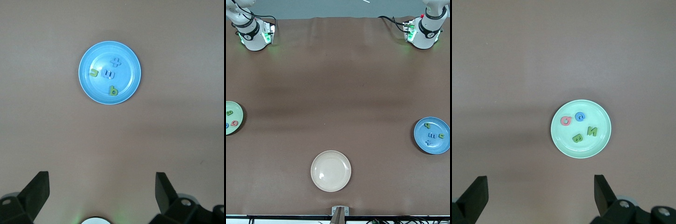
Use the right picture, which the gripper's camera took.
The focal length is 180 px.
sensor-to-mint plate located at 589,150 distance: 621mm
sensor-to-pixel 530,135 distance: 617mm
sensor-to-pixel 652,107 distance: 621mm
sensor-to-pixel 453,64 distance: 573mm
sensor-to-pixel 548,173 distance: 639mm
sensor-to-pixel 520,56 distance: 579mm
